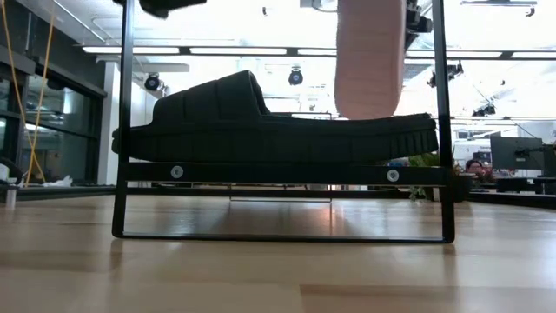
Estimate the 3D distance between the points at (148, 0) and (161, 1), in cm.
1.9
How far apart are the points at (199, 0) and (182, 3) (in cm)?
2.2
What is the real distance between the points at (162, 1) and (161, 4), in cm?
0.4
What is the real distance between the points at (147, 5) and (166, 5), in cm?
4.2
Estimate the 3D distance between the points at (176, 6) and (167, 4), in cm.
1.3
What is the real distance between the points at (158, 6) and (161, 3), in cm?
0.5
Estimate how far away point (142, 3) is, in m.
0.365
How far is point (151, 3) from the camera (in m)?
0.362
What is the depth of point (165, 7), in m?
0.357
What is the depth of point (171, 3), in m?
0.354
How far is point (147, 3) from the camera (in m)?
0.370
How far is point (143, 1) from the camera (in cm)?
36.2
